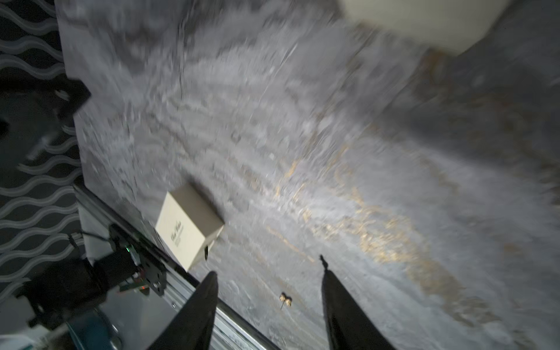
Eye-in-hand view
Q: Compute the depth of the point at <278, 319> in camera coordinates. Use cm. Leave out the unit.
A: 25.8
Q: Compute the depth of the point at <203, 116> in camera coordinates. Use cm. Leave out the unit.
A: 24.4
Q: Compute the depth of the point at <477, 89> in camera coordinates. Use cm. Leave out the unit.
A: 12.4
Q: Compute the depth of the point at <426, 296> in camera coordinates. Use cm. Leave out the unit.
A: 16.5
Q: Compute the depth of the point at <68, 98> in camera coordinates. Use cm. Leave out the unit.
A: 18.3
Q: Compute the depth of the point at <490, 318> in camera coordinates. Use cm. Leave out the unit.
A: 14.8
